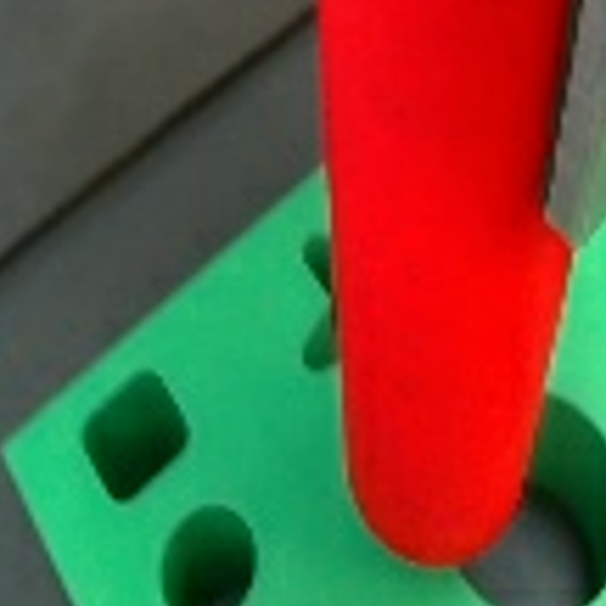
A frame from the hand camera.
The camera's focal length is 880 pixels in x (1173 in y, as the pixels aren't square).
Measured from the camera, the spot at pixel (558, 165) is 12.8 centimeters away.
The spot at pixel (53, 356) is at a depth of 34.3 centimeters.
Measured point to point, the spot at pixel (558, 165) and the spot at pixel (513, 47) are 2.0 centimeters apart.
